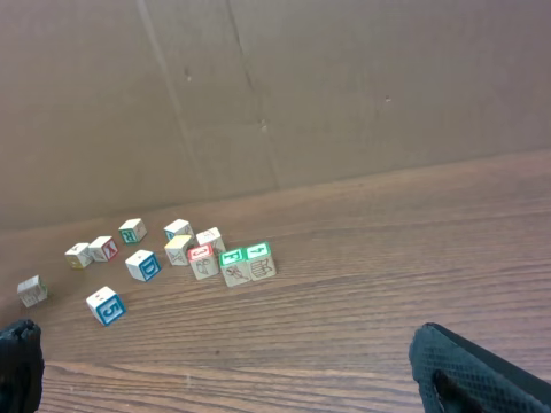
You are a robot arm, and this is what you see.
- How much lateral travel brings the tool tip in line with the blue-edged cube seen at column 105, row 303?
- Left 15.7 cm
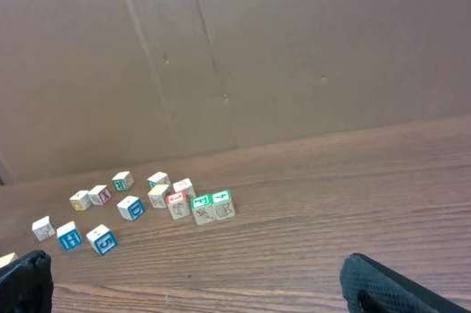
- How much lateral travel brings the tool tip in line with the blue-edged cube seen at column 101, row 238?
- Left 15.7 cm
